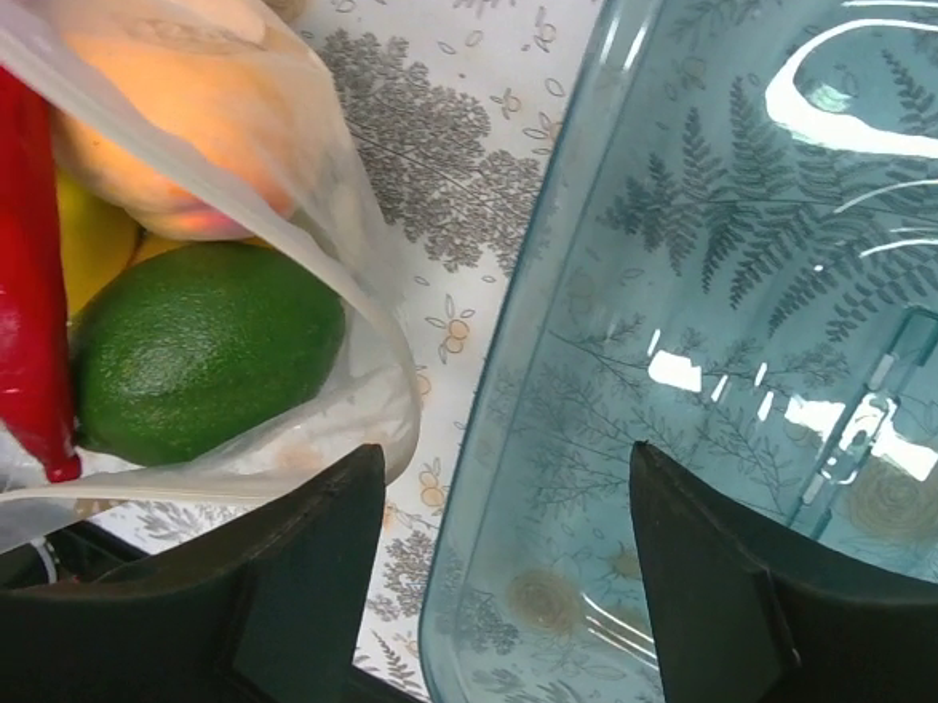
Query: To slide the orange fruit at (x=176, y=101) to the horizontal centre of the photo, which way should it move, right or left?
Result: right
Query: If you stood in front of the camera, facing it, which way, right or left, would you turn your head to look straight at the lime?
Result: right
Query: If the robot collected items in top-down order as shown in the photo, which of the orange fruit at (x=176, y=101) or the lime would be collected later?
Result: the lime
